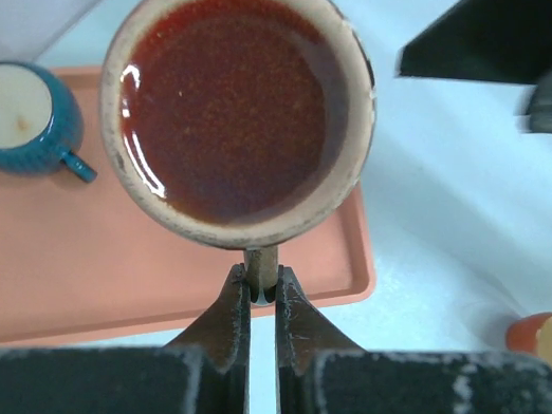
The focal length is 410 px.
distance camera to the brown striped mug at (241, 108) (millimetres)	87
the point at (60, 8) rearward offset from the blue mug at (19, 117) (millimetres)	90
the point at (353, 294) depth estimate (millimetres)	370
the point at (21, 82) range from camera (millimetres)	292
the point at (440, 105) depth value (millimetres)	459
the point at (20, 165)-the point at (465, 111) closer to camera	point at (20, 165)
